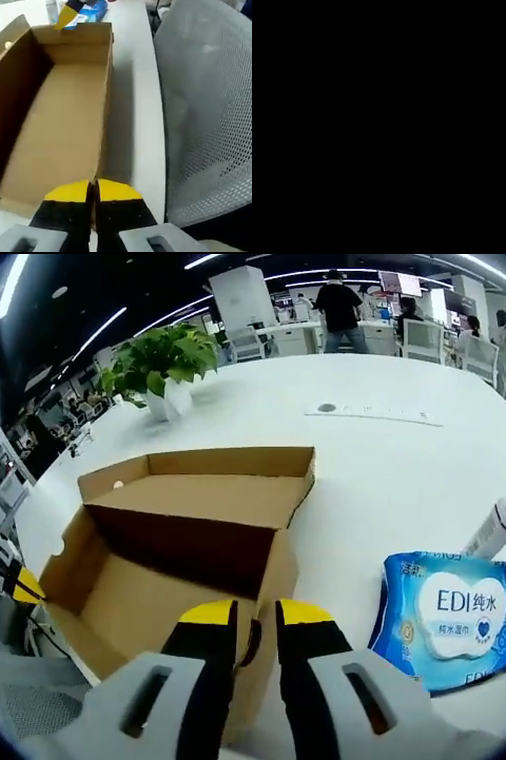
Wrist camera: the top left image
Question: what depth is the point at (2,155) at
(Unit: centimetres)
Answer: It's about 19.5 centimetres away.

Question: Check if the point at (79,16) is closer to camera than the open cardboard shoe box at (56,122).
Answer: no

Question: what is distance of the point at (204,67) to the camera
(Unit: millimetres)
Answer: 253 millimetres or so.

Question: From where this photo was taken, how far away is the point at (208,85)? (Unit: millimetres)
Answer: Roughly 234 millimetres.

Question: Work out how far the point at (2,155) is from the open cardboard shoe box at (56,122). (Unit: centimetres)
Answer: Best guess: 9.0 centimetres.

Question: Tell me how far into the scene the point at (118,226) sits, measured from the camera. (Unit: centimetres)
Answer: The point at (118,226) sits about 7.0 centimetres away.

